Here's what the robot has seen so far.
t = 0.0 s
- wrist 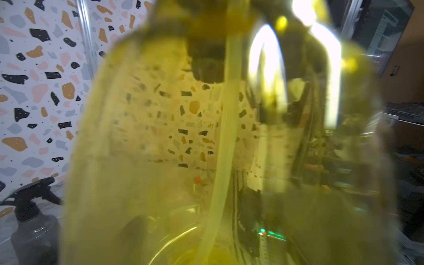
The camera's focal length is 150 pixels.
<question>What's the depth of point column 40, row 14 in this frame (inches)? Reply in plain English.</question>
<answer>The image puts point column 40, row 14 at a depth of 19.7 inches.</answer>
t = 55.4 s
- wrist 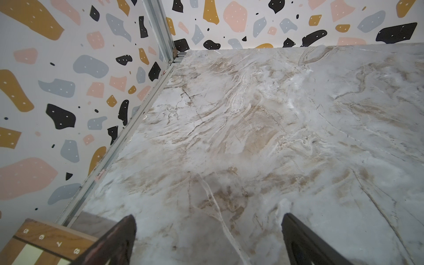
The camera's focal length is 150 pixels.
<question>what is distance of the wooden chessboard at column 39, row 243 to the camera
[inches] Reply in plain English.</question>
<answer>The wooden chessboard at column 39, row 243 is at a depth of 6.1 inches.</answer>
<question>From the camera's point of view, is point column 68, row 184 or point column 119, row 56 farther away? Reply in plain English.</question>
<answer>Measured from the camera, the farther of point column 119, row 56 and point column 68, row 184 is point column 119, row 56.</answer>
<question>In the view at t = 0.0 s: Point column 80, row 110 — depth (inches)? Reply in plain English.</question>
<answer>The image puts point column 80, row 110 at a depth of 26.8 inches.</answer>
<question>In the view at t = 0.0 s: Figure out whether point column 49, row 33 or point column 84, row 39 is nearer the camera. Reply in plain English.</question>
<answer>In the comparison between point column 84, row 39 and point column 49, row 33, the closer to the camera is point column 49, row 33.</answer>
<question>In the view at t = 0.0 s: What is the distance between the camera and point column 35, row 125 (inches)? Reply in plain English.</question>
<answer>Point column 35, row 125 has a depth from the camera of 20.9 inches.</answer>
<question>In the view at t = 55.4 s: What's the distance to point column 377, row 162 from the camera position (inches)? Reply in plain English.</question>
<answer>The distance from the camera to point column 377, row 162 comes out to 7.0 inches.</answer>
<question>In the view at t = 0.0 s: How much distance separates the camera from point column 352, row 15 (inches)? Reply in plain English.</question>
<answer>The distance from the camera to point column 352, row 15 comes out to 18.2 inches.</answer>
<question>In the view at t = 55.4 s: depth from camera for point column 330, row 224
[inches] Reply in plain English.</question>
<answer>Along the camera's viewing axis, point column 330, row 224 is 5.9 inches out.</answer>
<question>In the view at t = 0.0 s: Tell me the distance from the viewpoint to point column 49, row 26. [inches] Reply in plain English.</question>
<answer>The depth of point column 49, row 26 is 20.8 inches.</answer>
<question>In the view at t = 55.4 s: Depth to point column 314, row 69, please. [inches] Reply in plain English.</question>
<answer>Point column 314, row 69 appears at a camera distance of 11.9 inches.</answer>
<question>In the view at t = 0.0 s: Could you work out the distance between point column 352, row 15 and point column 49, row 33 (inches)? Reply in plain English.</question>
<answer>As the crow flies, point column 352, row 15 to point column 49, row 33 is 40.3 inches.</answer>
